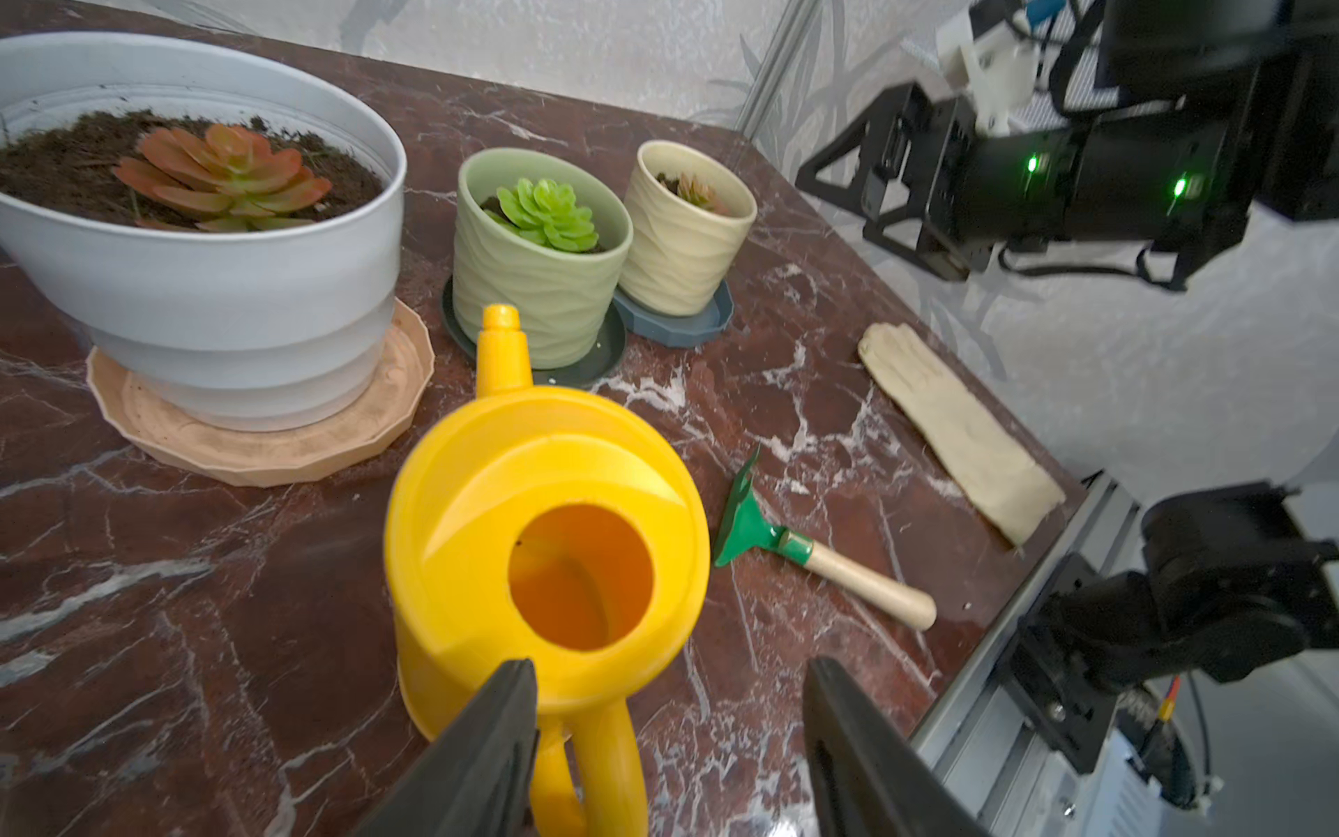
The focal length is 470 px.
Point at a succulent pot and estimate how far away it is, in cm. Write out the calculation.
Position in the image: (560, 286)
Edges: (455, 231), (615, 286)
Apparent size = sqrt((615 - 455)^2 + (286 - 231)^2) = 169 px
Actual size ≈ 9.3 cm
Distance from the camera = focal length * actual size / apparent size = 470 * 9.3 / 169 = 25.9 cm
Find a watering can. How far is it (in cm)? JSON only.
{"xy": [546, 521], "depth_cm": 14.3}
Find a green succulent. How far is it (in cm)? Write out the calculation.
Position in the image: (541, 213)
Edges: (497, 198), (594, 226)
Apparent size = sqrt((594 - 497)^2 + (226 - 198)^2) = 101 px
Actual size ≈ 5.7 cm
Distance from the camera = focal length * actual size / apparent size = 470 * 5.7 / 101 = 26.5 cm
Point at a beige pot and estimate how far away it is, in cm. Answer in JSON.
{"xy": [685, 242], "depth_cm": 35.1}
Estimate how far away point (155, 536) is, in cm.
19.4
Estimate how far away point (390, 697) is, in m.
0.193
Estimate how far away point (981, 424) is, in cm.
51.4
